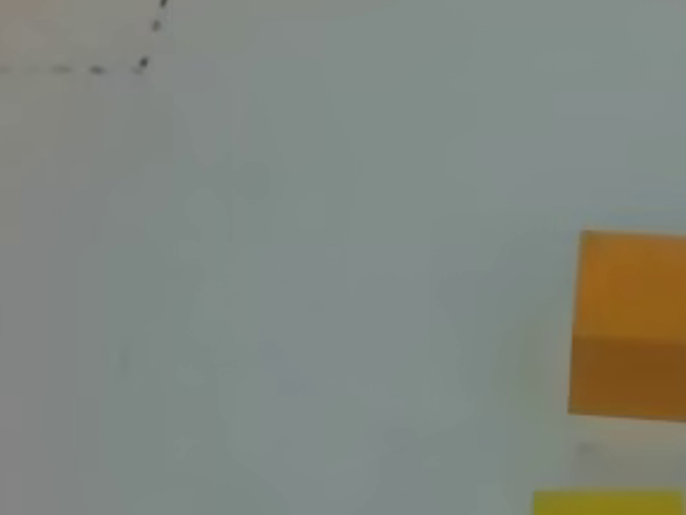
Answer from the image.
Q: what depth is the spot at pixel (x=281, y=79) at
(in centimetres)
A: 54.1 cm
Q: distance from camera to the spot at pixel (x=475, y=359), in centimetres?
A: 43.9 cm
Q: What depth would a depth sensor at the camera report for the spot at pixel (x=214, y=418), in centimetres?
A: 43.6 cm
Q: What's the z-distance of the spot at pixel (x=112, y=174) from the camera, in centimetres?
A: 51.7 cm
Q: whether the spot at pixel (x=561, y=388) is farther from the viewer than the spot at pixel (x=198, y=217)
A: no
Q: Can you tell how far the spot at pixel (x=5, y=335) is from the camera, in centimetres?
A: 46.9 cm
